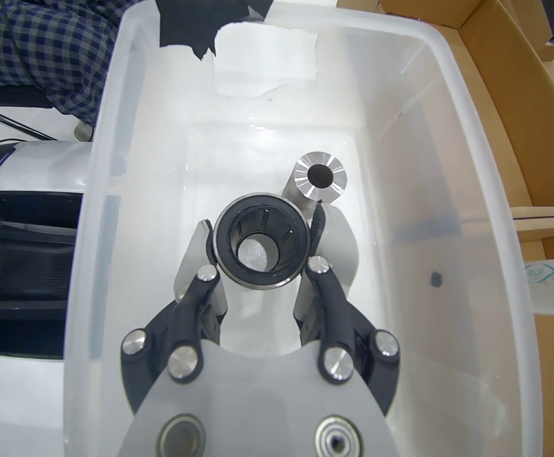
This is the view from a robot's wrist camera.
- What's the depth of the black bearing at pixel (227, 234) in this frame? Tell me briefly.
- The estimated depth of the black bearing at pixel (227, 234) from the camera is 10.8 centimeters.
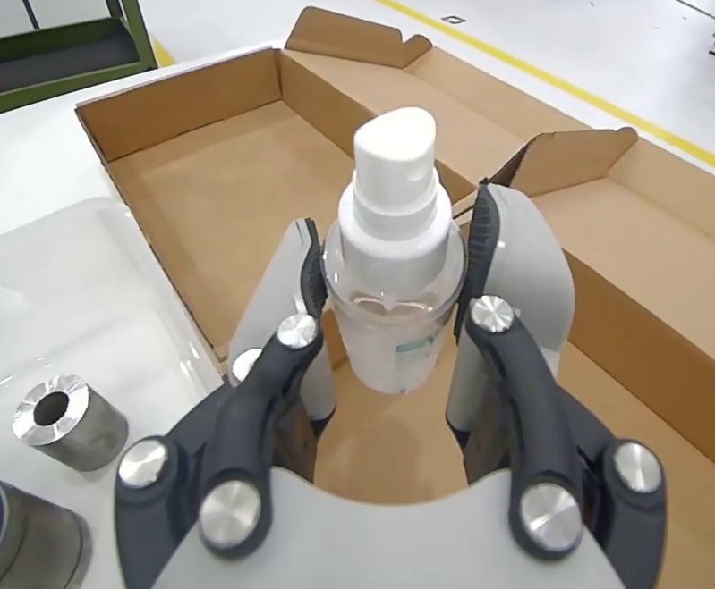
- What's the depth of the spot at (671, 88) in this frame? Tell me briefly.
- The estimated depth of the spot at (671, 88) from the camera is 152.3 centimeters.
